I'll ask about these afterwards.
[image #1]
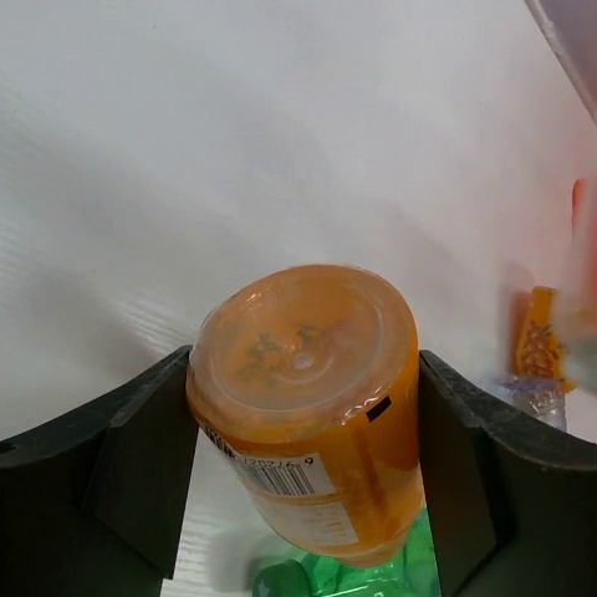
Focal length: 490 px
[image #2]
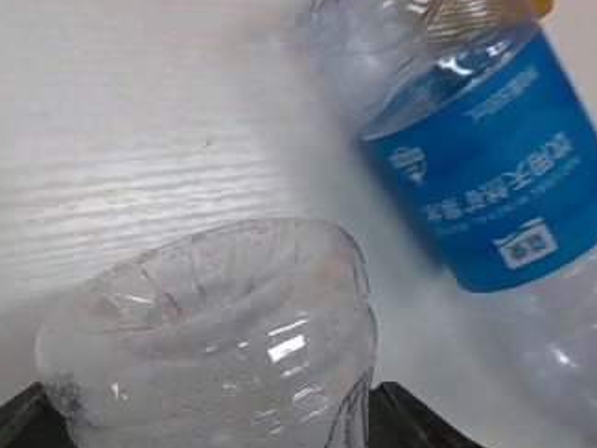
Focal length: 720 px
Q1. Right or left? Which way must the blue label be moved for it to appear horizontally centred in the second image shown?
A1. Left.

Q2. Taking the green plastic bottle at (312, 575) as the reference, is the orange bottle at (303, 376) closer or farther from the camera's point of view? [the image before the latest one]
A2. Closer.

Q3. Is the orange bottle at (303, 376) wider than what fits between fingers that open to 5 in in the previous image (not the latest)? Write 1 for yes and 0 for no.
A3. 0

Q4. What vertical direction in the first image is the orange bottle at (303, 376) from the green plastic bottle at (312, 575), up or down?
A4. Up.

